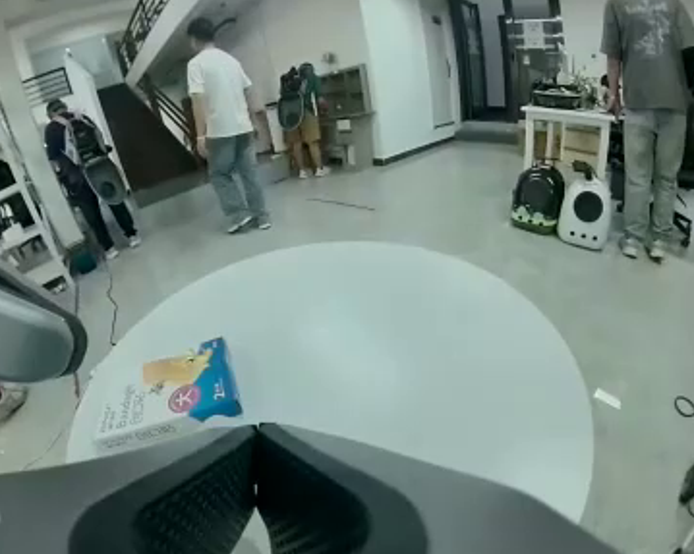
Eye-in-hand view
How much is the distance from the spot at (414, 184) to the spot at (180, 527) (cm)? 323.3 cm
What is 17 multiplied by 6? 102
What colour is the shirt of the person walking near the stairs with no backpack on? White
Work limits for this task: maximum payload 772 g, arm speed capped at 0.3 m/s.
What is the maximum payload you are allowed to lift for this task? The maximum payload for this task is 772 g.
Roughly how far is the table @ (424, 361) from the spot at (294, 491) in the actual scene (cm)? 23.4 cm
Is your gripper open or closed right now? My gripper looks closed, with the tips of its jaws meeting.
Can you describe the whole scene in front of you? I see a round white table with a small printed box lying on its left side. Beyond it is an indoor room with a grey floor, where several people are standing or walking, some of them wearing backpacks. There is a staircase at the back left, and two rounded cases sit on the floor near a white table at the right.
